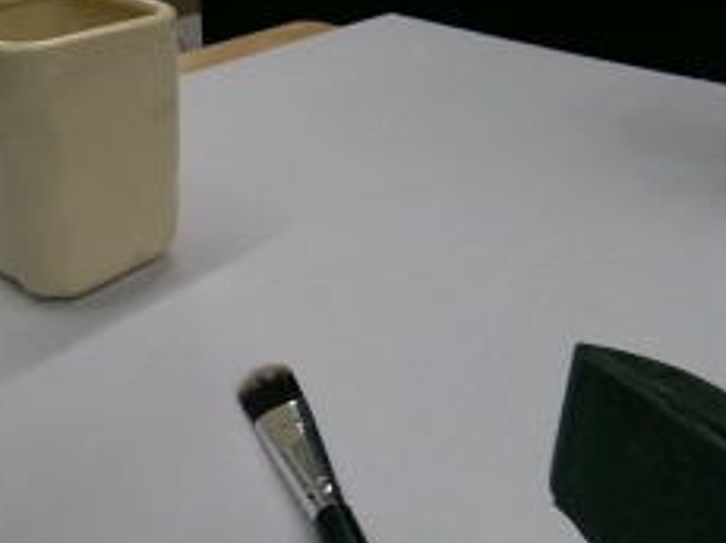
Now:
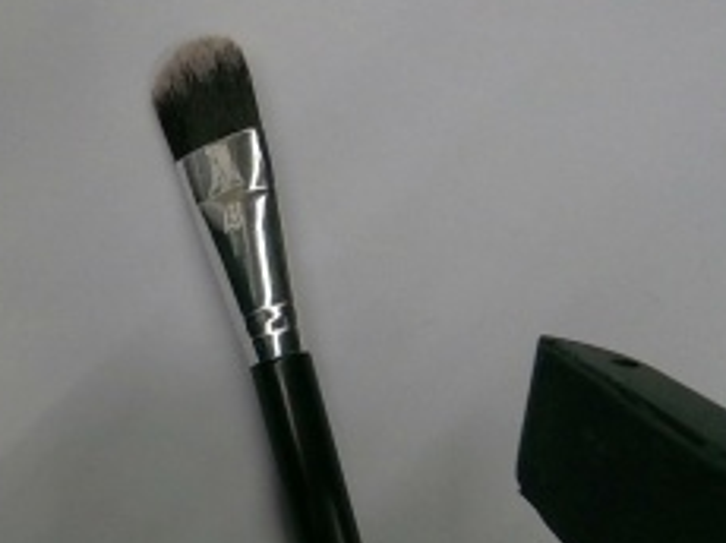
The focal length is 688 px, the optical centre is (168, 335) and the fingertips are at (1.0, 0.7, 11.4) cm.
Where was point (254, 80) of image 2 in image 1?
[299, 380]
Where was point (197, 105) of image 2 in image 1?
[265, 393]
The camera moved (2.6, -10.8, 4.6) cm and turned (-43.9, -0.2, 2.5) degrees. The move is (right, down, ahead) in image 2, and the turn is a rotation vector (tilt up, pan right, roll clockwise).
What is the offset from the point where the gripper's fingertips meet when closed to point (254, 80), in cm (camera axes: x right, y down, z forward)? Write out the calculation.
Match in image 1: (299, 380)
Lens distortion: small
Without the rotation = (299, 380) rotated by (43.9, 0.2, -2.5) degrees = (331, -255)
Parallax in y = -255 - 80 = -335 px
Pixels from centre = -255 - 335 = -590 px
Depth = (focal length * move down - pixels from centre * move ahead) / parallax = (688 * (-10.8) - (-590) * 4.6) / (-335) = (-7430.4 - (-2714)) / (-335) = -4716.4 / (-335) = 14.1 cm
Right of the camera = (x - centre x) * depth / focal length = (254 - 168) * 14.1 / 688 = 1.8 cm
Down from the camera = (y - centre y) * depth / focal length = (80 - 335) * 14.1 / 688 = -5.2 cm
From the fingertips = (right, down, depth) - fingertips = (1.8, -5.2, 14.1) - (1.0, 0.7, 11.4) = (0.8, -5.9, 2.7) cm
Would the fingertips close on that exact spot? no
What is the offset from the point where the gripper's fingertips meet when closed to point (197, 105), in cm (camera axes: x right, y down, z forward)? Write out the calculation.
Match in image 1: (265, 393)
Lens distortion: small
Without the rotation = (265, 393) rotated by (43.9, 0.2, -2.5) degrees = (285, -230)
Parallax in y = -230 - 105 = -335 px
Pixels from centre = -230 - 335 = -565 px
Depth = (focal length * move down - pixels from centre * move ahead) / parallax = (688 * (-10.8) - (-565) * 4.6) / (-335) = (-7430.4 - (-2599)) / (-335) = -4831.4 / (-335) = 14.4 cm
Right of the camera = (x - centre x) * depth / focal length = (197 - 168) * 14.4 / 688 = 0.6 cm
Down from the camera = (y - centre y) * depth / focal length = (105 - 335) * 14.4 / 688 = -4.8 cm
From the fingertips = (right, down, depth) - fingertips = (0.6, -4.8, 14.4) - (1.0, 0.7, 11.4) = (-0.4, -5.5, 3.0) cm
Would the fingertips close on that exact spot? no
